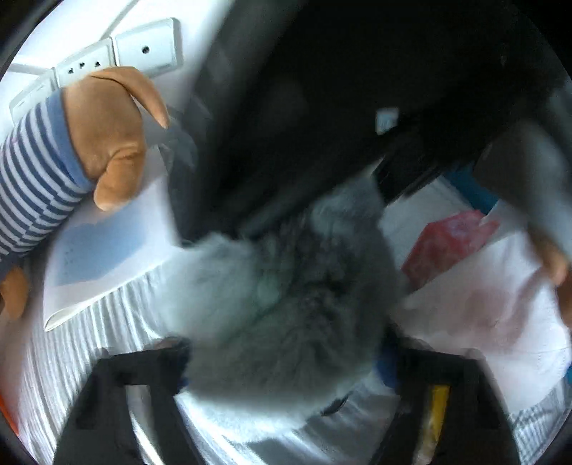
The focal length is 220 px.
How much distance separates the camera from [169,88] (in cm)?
27.3

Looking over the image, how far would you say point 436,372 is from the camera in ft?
0.171

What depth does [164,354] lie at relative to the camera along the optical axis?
0.066m

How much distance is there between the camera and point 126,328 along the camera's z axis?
0.109 metres

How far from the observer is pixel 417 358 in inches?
2.43

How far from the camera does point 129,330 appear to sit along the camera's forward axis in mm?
109

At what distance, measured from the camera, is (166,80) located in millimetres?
259

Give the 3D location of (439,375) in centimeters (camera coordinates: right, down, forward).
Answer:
(5.3, 4.6, 5.1)

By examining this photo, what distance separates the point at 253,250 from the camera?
103 mm

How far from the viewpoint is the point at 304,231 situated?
4.02 inches
